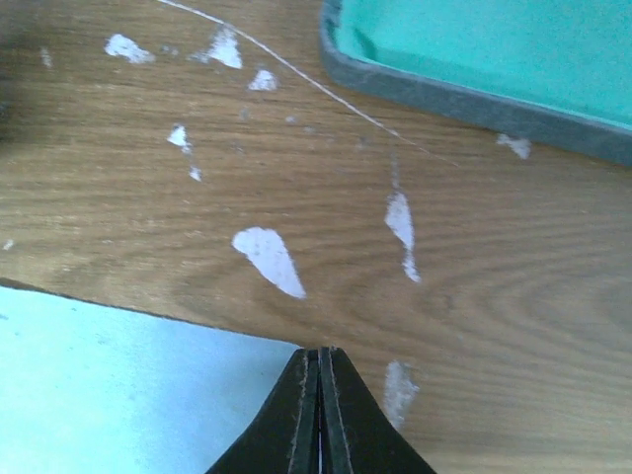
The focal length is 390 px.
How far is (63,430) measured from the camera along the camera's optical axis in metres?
0.097

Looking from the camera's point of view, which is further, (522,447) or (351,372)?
(522,447)

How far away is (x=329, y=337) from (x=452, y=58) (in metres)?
0.076

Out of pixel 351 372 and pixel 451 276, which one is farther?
pixel 451 276

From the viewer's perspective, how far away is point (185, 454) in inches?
3.87

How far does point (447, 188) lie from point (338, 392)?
0.188 ft

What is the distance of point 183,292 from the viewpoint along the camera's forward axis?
0.317ft

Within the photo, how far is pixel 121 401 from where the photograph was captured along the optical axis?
97 millimetres

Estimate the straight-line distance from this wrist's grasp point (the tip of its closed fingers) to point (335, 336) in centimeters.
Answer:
0.9

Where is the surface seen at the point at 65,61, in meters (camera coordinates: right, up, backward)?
(-0.061, 0.043, -0.093)

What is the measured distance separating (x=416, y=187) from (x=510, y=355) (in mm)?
51

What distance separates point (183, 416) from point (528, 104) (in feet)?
0.358

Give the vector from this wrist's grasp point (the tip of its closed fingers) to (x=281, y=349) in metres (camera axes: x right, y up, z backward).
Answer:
(-0.010, 0.005, -0.003)

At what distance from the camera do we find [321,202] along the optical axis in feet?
0.318

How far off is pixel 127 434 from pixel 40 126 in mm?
80

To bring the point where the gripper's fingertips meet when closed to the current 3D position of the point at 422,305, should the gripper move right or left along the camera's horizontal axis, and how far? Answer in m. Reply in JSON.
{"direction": "right", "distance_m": 0.026}

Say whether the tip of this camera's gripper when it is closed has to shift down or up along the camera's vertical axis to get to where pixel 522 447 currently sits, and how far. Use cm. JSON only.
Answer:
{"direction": "down", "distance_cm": 2.3}

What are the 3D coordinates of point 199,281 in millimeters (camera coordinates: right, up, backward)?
(-29, -11, -97)

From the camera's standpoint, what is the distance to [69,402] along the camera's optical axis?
9.7cm

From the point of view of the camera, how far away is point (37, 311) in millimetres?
96

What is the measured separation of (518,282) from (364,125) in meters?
0.057

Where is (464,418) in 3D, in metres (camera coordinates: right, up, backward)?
(0.039, -0.047, -0.101)

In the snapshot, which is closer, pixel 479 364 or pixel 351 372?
pixel 351 372

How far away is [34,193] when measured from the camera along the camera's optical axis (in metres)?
0.094

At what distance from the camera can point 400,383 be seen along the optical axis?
0.100 meters
